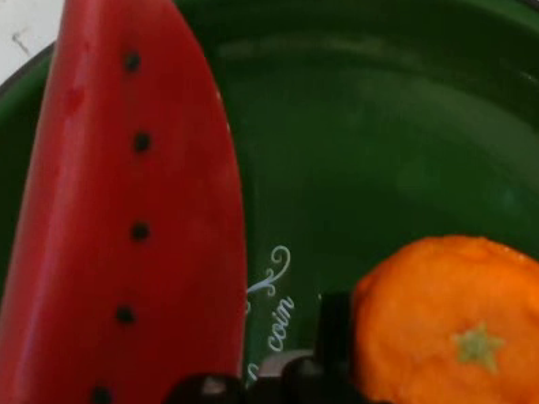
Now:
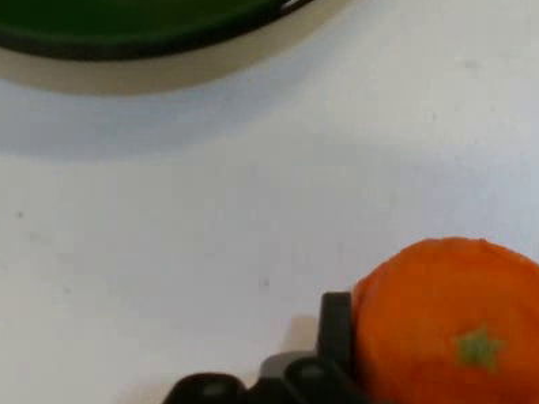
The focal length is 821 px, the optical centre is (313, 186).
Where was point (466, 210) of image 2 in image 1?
out of view
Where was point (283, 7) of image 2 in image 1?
out of view
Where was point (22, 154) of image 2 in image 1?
out of view
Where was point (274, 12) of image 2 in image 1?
out of view
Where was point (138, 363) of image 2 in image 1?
out of view
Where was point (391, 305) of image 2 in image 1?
moved
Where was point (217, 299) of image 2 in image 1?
out of view
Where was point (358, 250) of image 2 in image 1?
out of view
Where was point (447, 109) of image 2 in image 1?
out of view
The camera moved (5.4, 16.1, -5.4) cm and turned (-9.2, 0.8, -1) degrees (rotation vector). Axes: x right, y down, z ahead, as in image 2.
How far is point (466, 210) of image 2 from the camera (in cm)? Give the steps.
Same point in image 1: out of view, so can't triangulate
Estimated depth ≈ 24.8 cm
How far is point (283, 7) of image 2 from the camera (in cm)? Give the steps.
Same point in image 1: out of view, so can't triangulate
Estimated depth ≈ 23.1 cm
